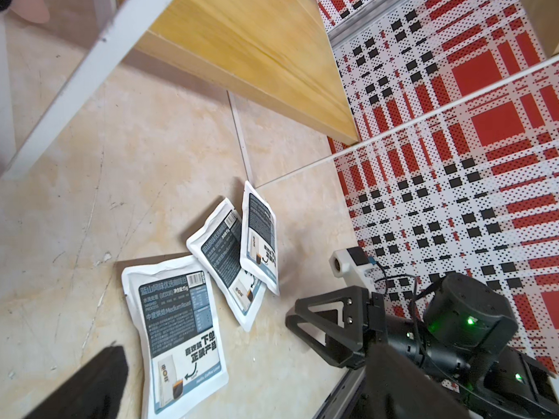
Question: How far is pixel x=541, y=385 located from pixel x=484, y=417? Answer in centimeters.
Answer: 6.7 centimeters.

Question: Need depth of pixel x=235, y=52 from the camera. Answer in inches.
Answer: 6.0 inches.

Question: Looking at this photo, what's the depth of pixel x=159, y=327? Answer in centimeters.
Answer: 22.7 centimeters.

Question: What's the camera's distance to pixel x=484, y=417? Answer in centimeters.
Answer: 34.6 centimeters.

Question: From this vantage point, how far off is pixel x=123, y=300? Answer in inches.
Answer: 8.6 inches.

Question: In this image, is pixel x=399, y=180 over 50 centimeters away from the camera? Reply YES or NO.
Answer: YES.

